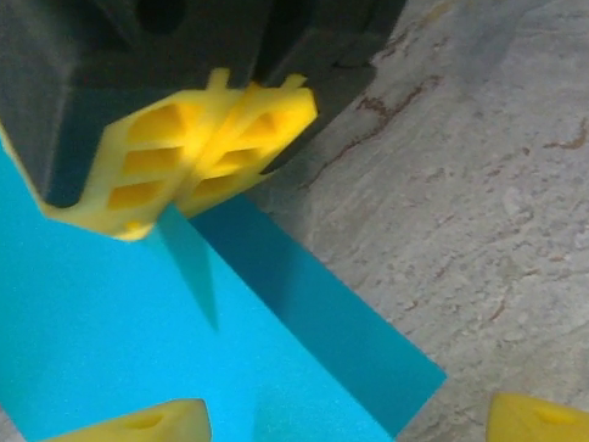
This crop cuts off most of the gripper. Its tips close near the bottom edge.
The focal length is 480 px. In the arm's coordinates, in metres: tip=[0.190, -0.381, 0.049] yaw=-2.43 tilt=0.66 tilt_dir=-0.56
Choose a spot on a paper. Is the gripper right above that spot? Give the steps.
Paper: at (127, 340)
Going straight down, the gripper lands at: (344, 422)
Gap right in the picture ≈ -0.060 m
Gap up in the picture ≈ 0.015 m
Picture right, in the arm's axes = (cos(yaw), sin(yaw)) = (cos(-2.43), sin(-2.43)) = (-0.757, -0.653)
Picture up, in the arm's axes = (-sin(yaw), cos(yaw)) = (0.653, -0.757)
Move = gap right · picture right + gap up · picture up = -0.060 · (-0.757, -0.653) + 0.015 · (0.653, -0.757) = (0.055, 0.028) m
New position = tip + move = (0.190, -0.381) + (0.055, 0.028) = (0.245, -0.353) m
Length of the move = √(0.055² + 0.028²) = 0.062 m
Lined up (within 0.02 m)? 0.062 ≥ 0.02, so no
